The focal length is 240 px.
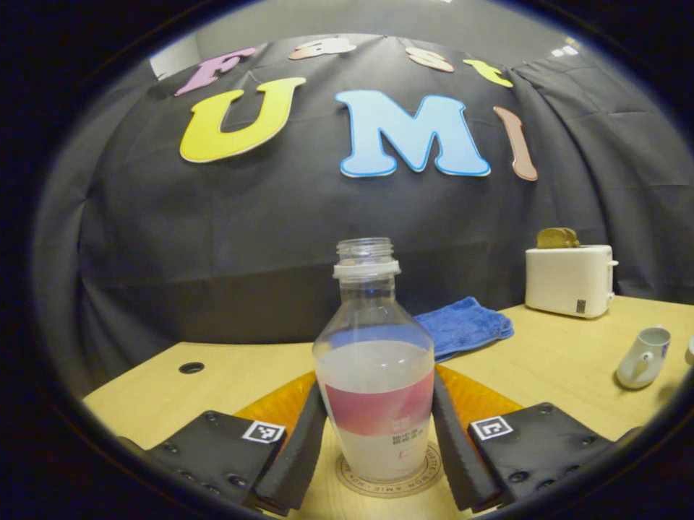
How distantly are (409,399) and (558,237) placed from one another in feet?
1.540

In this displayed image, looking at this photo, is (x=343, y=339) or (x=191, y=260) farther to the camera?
(x=191, y=260)

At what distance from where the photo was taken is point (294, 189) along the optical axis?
391 millimetres

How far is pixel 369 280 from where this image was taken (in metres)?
0.092

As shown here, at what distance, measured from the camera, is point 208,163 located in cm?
39.1

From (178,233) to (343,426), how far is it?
49.2 centimetres

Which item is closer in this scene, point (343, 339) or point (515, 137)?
point (343, 339)

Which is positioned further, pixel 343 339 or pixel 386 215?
pixel 386 215

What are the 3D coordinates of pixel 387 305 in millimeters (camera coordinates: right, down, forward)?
(17, 22, 94)

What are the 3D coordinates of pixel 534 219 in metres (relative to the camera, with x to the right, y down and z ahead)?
(0.446, -0.114, 0.413)

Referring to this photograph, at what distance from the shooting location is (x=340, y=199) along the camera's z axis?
0.393 metres

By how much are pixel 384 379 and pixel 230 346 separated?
433mm

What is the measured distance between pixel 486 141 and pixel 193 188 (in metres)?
0.670

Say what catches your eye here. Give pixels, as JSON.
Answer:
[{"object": "round coaster", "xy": [413, 482]}, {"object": "clear water bottle", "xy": [375, 375]}, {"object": "teapot", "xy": [642, 357]}]

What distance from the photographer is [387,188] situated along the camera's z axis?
395 mm

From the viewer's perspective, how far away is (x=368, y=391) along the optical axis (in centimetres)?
7.6

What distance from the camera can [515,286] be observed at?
1.336 feet

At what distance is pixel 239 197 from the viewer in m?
0.390
